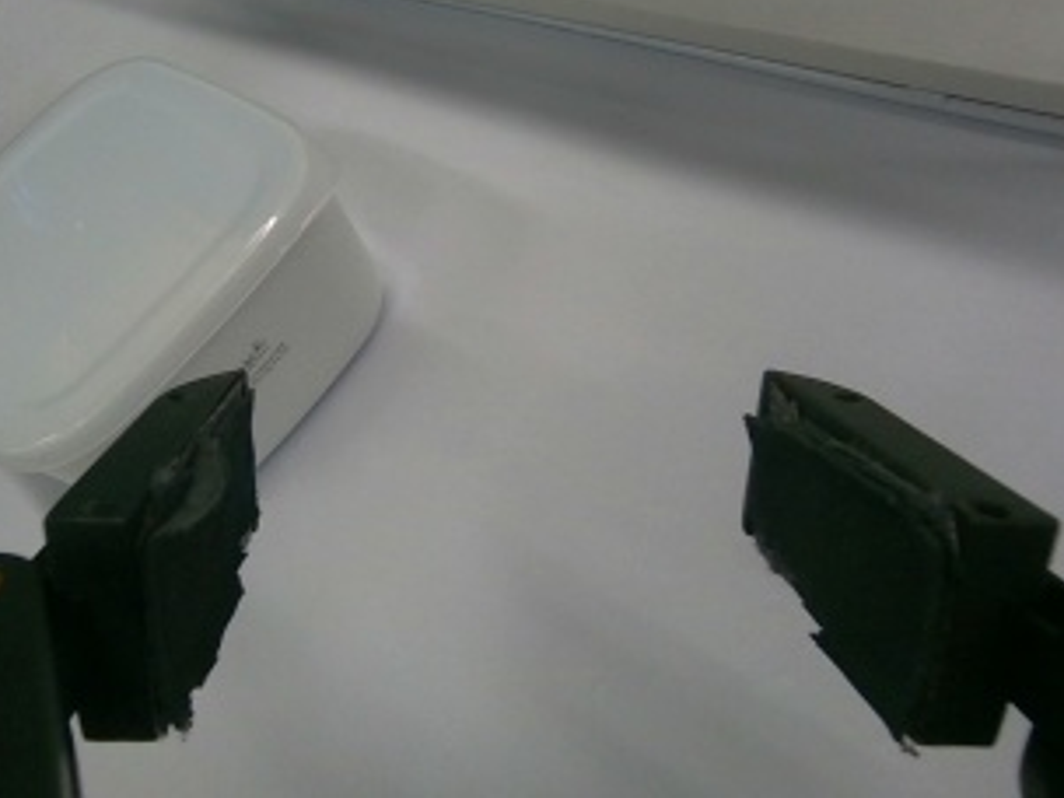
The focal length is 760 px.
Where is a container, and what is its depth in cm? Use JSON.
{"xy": [134, 257], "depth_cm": 19.7}
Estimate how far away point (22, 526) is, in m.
0.25
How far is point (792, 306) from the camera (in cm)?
19.8
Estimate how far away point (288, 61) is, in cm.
33.1
